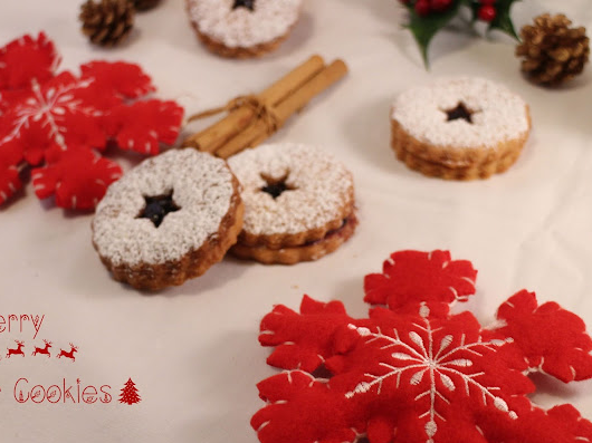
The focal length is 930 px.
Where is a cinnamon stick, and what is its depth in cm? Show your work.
Position in the image: (248, 112)
Edge pixels: (194, 147), (323, 59)
Apparent size = sqrt((323 - 194)^2 + (147 - 59)^2) = 156 px
Real size ≈ 7.0 cm
Distance = focal length * real size / apparent size = 930 * 7.0 / 156 = 41.7 cm
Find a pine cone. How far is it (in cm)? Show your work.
Position in the image: (553, 50)
Edge pixels: (522, 63), (586, 37)
Apparent size = sqrt((586 - 522)^2 + (63 - 37)^2) = 69 px
Real size ≈ 3.1 cm
Distance = focal length * real size / apparent size = 930 * 3.1 / 69 = 41.8 cm
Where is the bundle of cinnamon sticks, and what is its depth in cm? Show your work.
Position in the image: (265, 108)
Edge pixels: (197, 148), (343, 63)
Apparent size = sqrt((343 - 197)^2 + (148 - 63)^2) = 169 px
Real size ≈ 7.7 cm
Distance = focal length * real size / apparent size = 930 * 7.7 / 169 = 42.4 cm
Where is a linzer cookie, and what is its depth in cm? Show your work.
Position in the image: (168, 219)
Edge pixels: (103, 262), (232, 175)
Apparent size = sqrt((232 - 103)^2 + (262 - 175)^2) = 156 px
Real size ≈ 6.1 cm
Distance = focal length * real size / apparent size = 930 * 6.1 / 156 = 36.4 cm
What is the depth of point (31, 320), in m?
0.363
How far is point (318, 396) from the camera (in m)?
0.311
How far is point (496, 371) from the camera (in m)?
0.307
